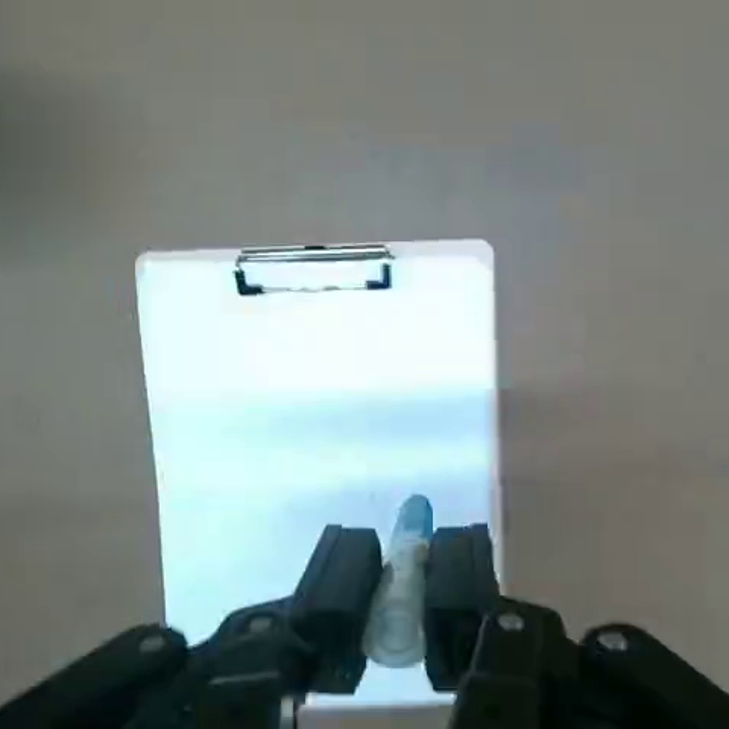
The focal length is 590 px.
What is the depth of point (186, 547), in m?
0.382
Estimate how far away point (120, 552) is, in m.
0.380
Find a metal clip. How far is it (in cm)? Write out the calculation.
Pixel: (284, 269)
Edge pixels: (234, 272), (390, 265)
Size in the image = sqrt((390 - 234)^2 + (272 - 265)^2) = 156 px
Actual size: about 9.7 cm
Depth = focal length * actual size / size in the image = 590 * 9.7 / 156 = 36.7 cm
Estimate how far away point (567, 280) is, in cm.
37.9
